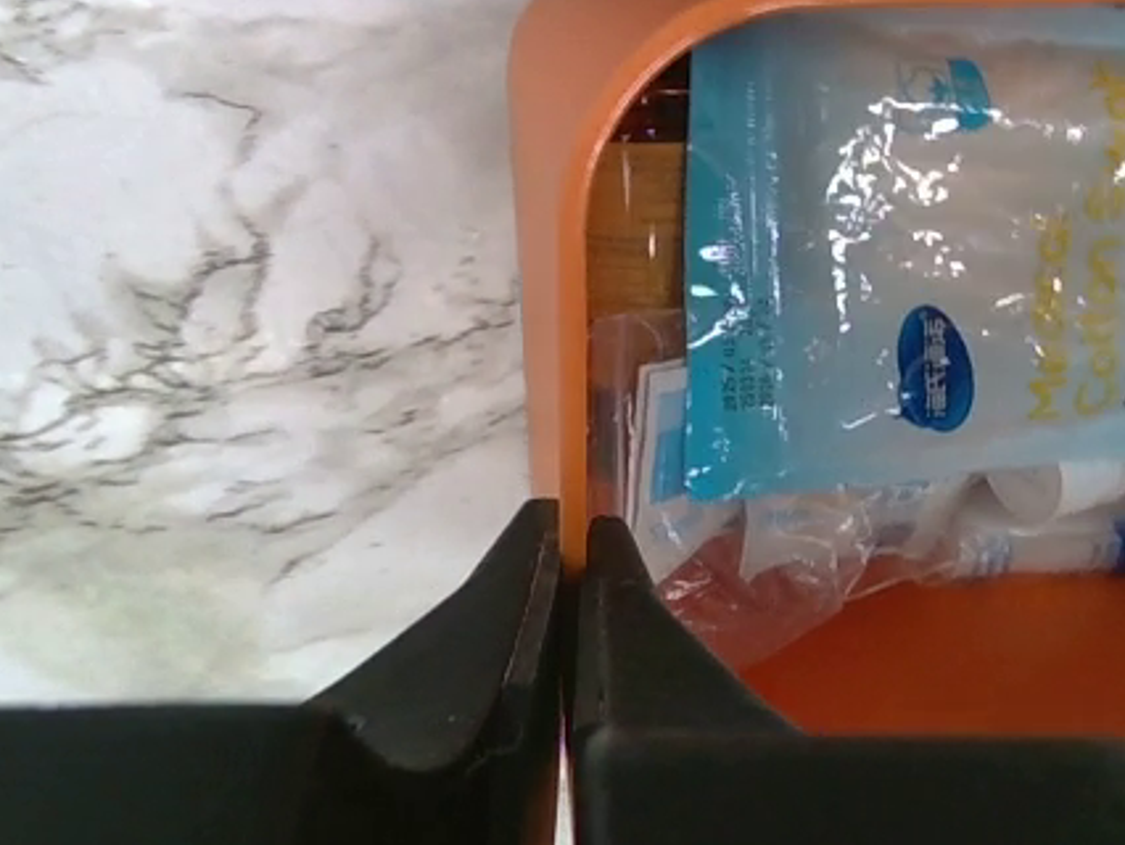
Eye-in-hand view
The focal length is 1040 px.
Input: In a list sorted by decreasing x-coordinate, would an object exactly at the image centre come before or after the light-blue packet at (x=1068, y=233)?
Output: after
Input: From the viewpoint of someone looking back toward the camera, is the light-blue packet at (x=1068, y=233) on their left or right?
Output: left
